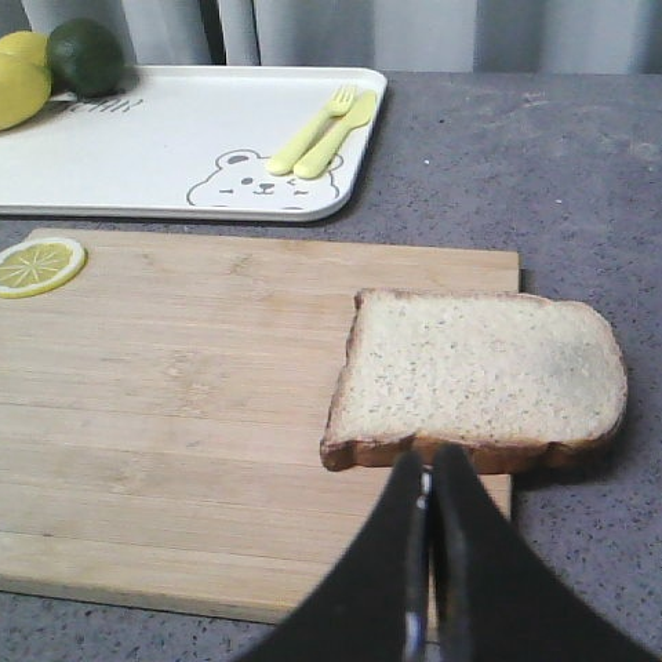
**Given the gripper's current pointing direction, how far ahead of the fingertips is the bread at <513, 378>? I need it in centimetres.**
19

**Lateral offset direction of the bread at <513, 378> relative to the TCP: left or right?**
right

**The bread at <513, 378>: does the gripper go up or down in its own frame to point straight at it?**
down

